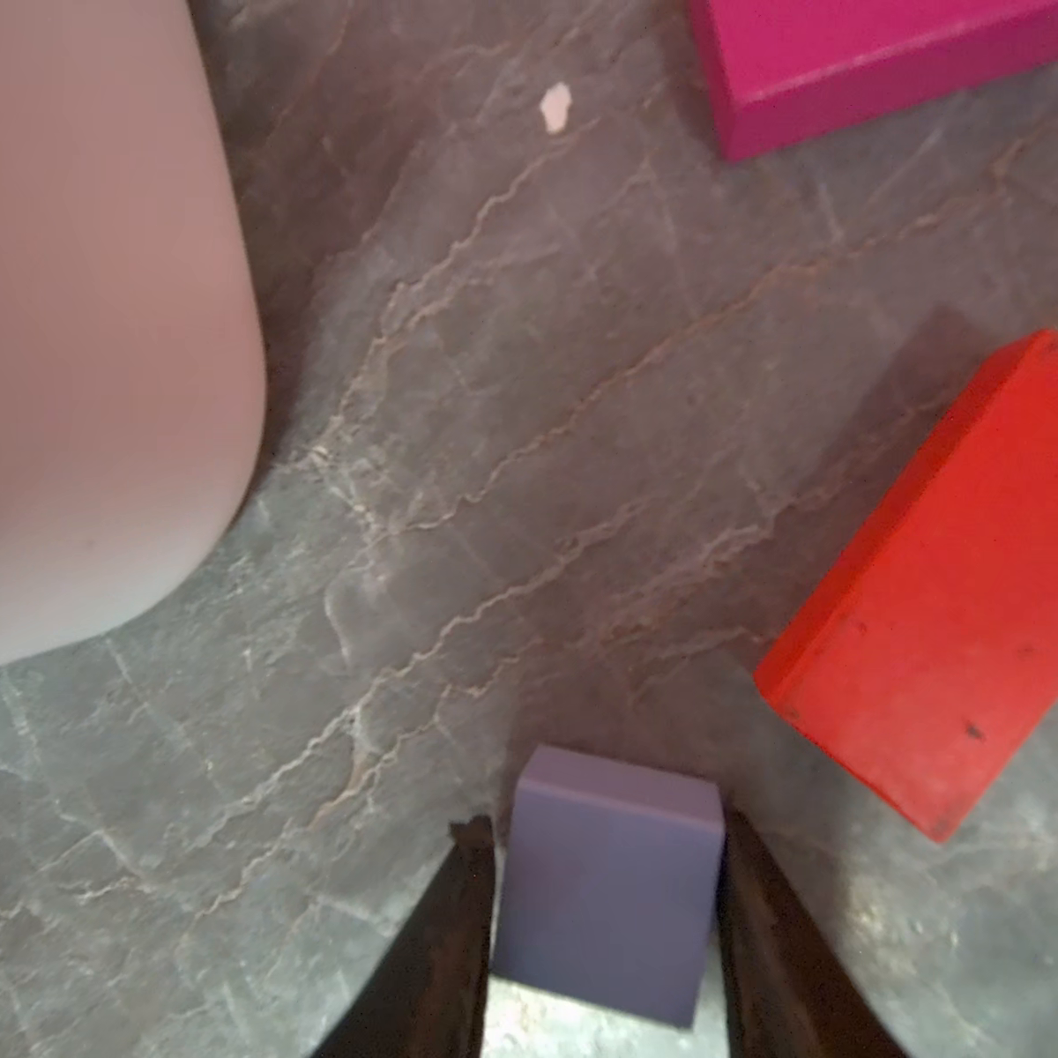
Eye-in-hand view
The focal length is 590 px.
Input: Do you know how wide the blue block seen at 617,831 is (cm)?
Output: 3.0 cm
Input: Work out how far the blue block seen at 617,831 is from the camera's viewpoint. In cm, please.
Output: 8.5 cm
